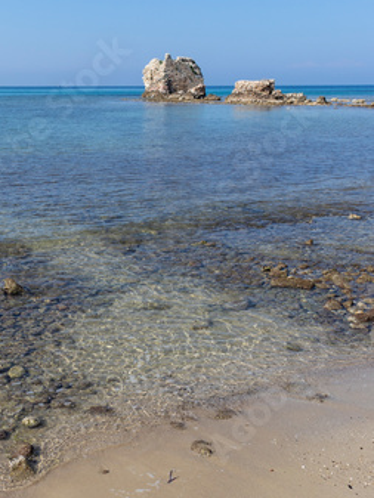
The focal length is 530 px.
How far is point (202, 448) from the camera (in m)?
6.246
